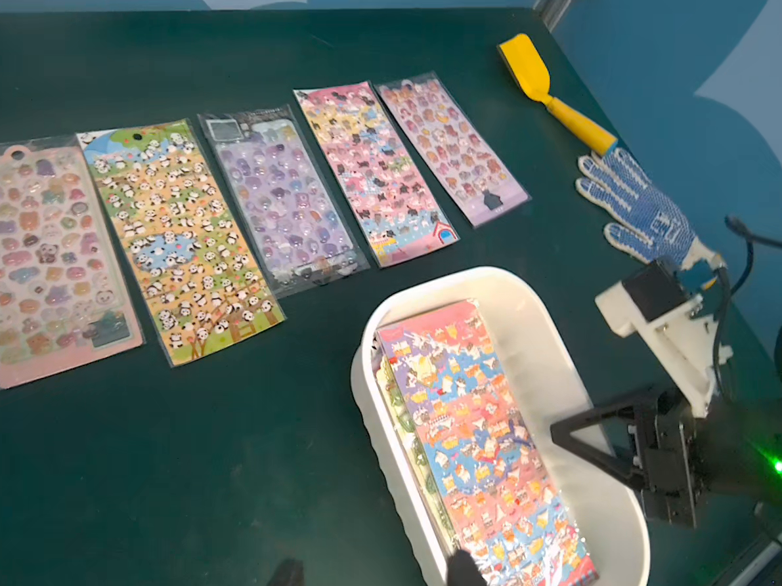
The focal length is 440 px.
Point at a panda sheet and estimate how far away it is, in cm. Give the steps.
Position in the image: (180, 242)
Edges: (136, 127), (229, 346)
Apparent size = √((229 − 136)² + (346 − 127)²) = 238 px
Actual size ≈ 21.2 cm
Distance from the camera = focal length × actual size ÷ apparent size = 440 × 21.2 ÷ 238 = 39.2 cm
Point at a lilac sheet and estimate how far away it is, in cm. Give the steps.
Position in the image: (453, 146)
Edges: (400, 80), (504, 214)
Apparent size = √((504 − 400)² + (214 − 80)²) = 170 px
Actual size ≈ 19.8 cm
Distance from the camera = focal length × actual size ÷ apparent size = 440 × 19.8 ÷ 170 = 51.2 cm
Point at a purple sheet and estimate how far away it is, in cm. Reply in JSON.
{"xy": [282, 193], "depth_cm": 42.5}
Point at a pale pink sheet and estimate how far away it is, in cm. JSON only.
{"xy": [43, 255], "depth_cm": 33.9}
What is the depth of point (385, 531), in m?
0.341
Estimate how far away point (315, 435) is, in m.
0.352
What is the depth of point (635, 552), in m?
0.321
